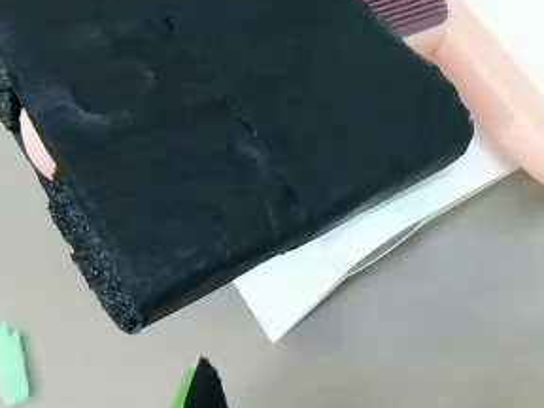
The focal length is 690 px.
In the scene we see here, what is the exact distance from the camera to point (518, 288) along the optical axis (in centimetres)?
22.7

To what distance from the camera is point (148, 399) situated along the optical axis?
26.5 centimetres

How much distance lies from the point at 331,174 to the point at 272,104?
1.8 centimetres

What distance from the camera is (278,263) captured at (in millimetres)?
220

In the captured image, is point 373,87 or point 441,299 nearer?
point 373,87

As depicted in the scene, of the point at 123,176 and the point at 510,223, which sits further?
the point at 510,223

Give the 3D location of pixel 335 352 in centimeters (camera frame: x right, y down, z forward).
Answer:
(2.2, 5.4, 24.4)

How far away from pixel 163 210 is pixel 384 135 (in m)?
0.048

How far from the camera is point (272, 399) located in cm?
25.0

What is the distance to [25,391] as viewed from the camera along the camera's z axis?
0.281 m

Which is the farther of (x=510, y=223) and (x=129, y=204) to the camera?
(x=510, y=223)

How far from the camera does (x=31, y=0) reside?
0.126 m

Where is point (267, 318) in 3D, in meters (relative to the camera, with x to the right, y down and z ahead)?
(-0.002, 0.042, 0.249)

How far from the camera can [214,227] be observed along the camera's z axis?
118mm

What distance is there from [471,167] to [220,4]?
0.080m

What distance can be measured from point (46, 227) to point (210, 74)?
0.179 m

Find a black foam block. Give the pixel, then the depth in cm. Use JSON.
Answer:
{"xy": [216, 118], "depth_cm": 12.6}

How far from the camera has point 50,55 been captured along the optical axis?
122 millimetres
